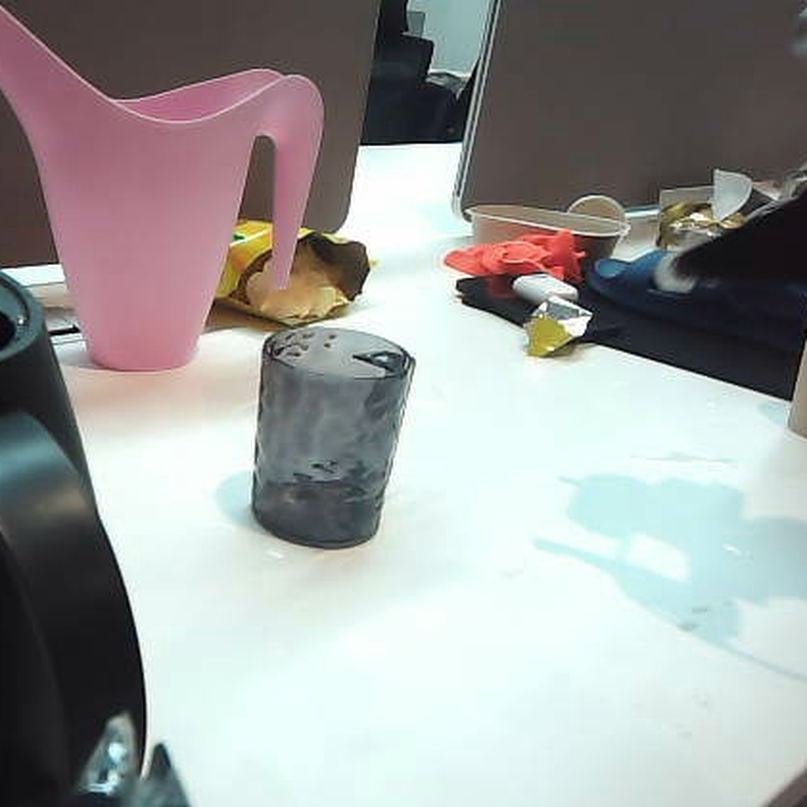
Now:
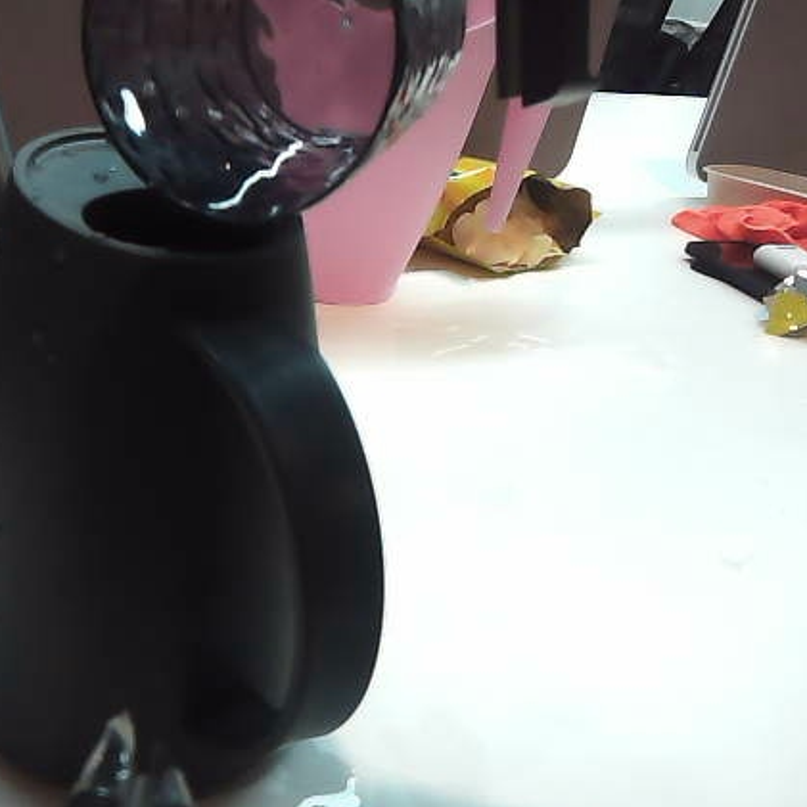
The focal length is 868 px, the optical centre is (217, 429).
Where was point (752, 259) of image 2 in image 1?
[512, 290]
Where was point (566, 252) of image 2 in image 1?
[351, 299]
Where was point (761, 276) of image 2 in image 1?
[521, 305]
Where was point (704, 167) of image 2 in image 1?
[466, 209]
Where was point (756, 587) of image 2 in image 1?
[528, 593]
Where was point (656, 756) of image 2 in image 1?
[447, 768]
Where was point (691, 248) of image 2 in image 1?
[461, 284]
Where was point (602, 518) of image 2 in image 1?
[393, 548]
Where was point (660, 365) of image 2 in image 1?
[438, 396]
